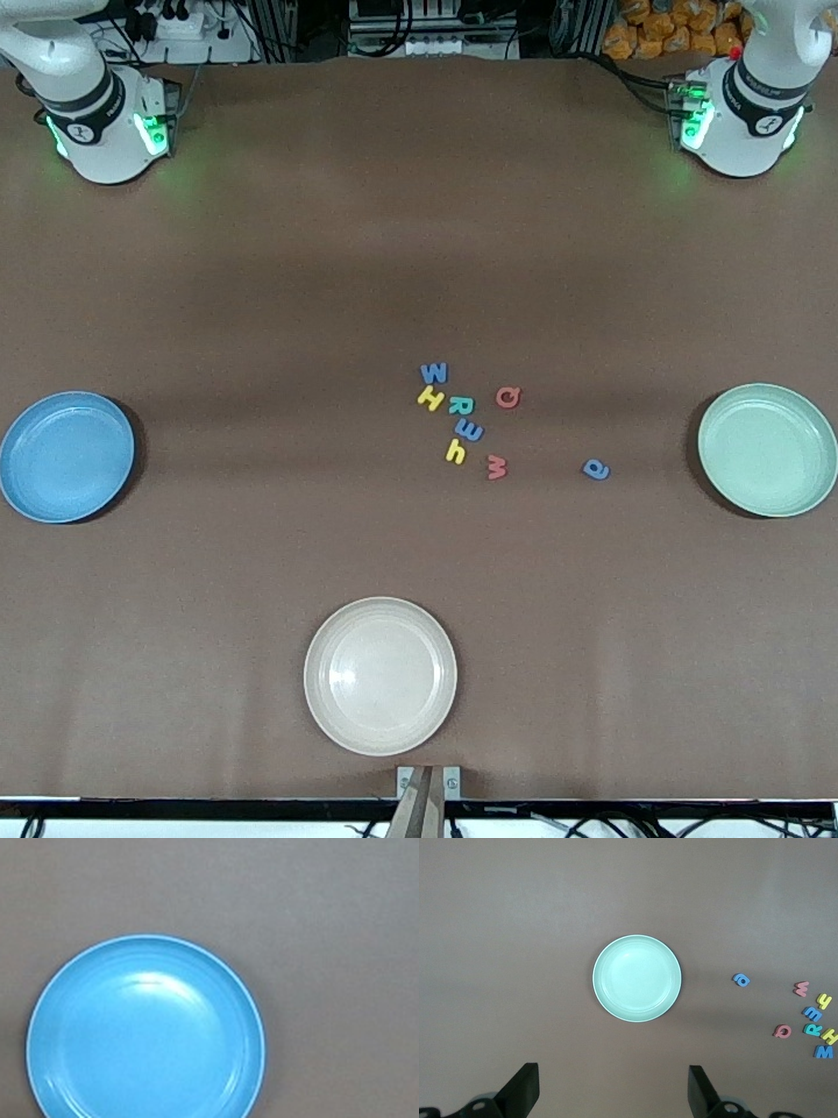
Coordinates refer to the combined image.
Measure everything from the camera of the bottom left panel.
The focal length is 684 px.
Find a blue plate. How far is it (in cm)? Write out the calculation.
Location: (146, 1053)
Edges: (25, 1052), (266, 1052)
Size in the image = 266 - 25 = 241 px
Actual size ≈ 20.0 cm
Depth = focal length × actual size / size in the image = 684 × 20.0 / 241 = 56.8 cm
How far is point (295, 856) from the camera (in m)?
0.569
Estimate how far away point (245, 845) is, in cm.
56.8
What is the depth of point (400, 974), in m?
0.578
